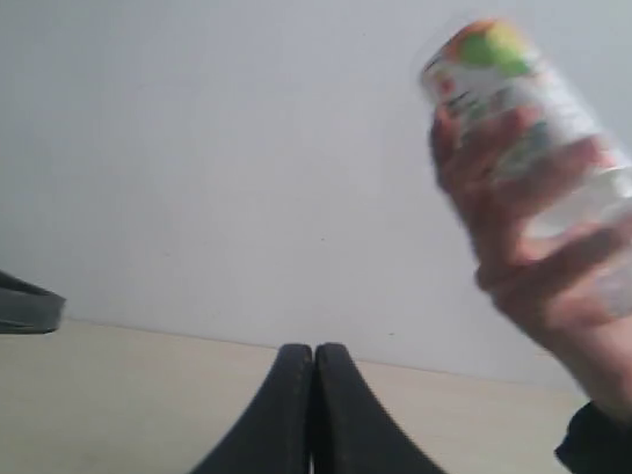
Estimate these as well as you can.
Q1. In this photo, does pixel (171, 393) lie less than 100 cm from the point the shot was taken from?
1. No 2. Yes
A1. 2

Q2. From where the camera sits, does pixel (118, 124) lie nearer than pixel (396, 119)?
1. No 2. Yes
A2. 1

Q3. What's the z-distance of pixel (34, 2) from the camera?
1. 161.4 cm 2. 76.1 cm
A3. 2

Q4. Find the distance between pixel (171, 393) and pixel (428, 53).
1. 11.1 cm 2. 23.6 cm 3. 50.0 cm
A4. 3

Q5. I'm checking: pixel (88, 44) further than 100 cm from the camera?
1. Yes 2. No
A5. 2

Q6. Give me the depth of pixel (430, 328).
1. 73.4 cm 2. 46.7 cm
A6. 1

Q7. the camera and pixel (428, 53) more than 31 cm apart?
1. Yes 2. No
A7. 1

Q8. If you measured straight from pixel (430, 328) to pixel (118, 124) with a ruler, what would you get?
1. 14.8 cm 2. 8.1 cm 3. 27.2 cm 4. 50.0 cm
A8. 4

